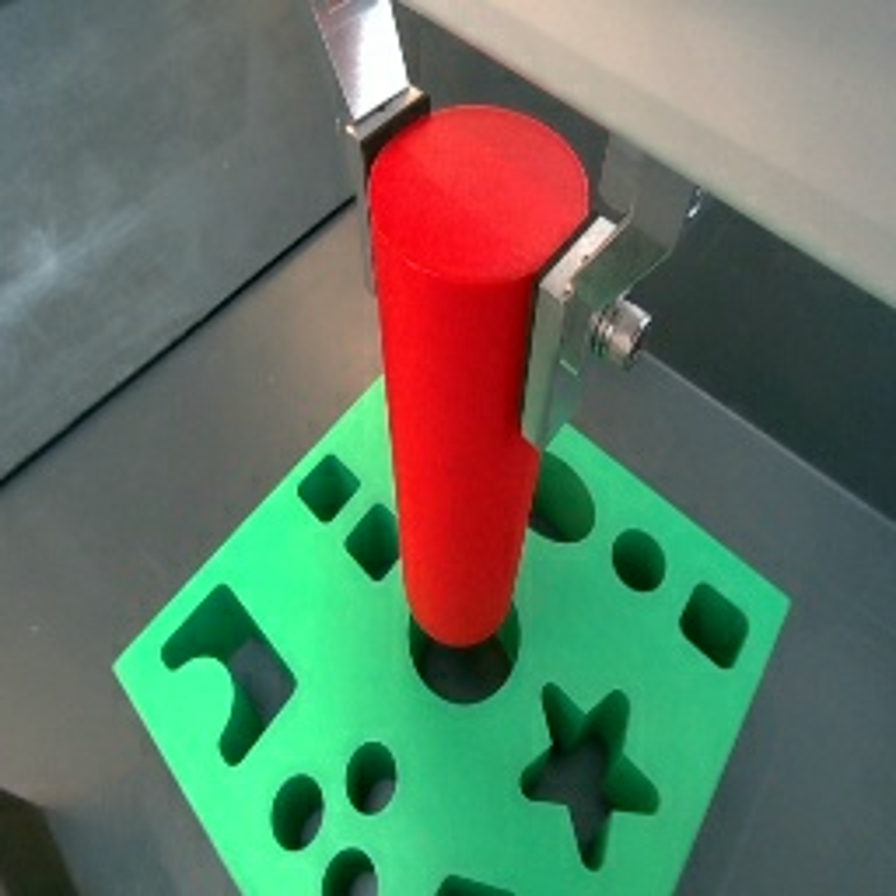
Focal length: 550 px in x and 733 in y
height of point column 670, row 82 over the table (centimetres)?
25.6 cm
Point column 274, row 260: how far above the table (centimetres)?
0.0 cm
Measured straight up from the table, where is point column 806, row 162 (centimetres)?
25.4 cm
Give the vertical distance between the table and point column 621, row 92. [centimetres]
25.3 cm
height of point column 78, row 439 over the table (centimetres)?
0.0 cm
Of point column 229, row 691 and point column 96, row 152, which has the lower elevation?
point column 229, row 691
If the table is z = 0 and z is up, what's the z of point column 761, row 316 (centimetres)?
5.9 cm
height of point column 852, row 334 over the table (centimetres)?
7.5 cm
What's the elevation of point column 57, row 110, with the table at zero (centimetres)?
10.4 cm
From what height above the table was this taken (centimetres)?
29.0 cm
